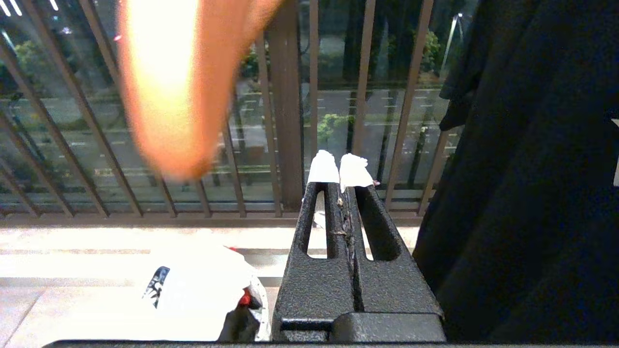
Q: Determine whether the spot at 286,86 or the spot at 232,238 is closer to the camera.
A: spot at 286,86
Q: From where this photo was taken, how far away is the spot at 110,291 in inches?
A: 51.2
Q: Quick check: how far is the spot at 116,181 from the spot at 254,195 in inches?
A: 19.0
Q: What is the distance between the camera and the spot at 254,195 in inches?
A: 44.1
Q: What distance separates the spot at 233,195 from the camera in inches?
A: 44.8
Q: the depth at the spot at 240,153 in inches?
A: 39.3
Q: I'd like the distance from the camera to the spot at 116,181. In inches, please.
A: 43.0
